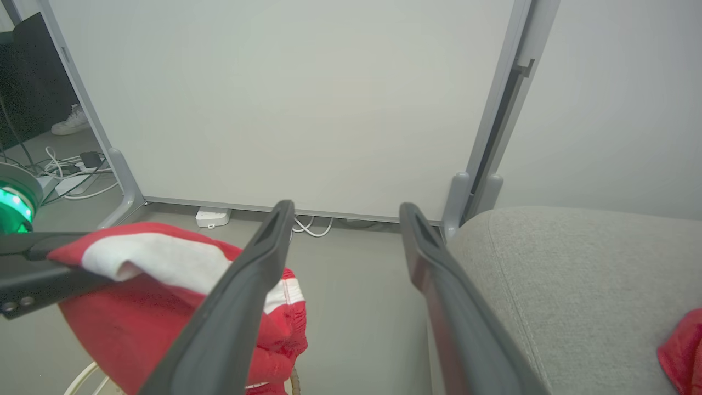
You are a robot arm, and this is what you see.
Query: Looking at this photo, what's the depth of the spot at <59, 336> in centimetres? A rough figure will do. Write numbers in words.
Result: Fifty-four centimetres.
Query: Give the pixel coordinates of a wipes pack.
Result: No wipes pack in this image.
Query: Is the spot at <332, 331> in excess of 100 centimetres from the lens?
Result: No.
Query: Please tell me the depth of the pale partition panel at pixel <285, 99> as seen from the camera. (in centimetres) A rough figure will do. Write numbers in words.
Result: Sixty centimetres.
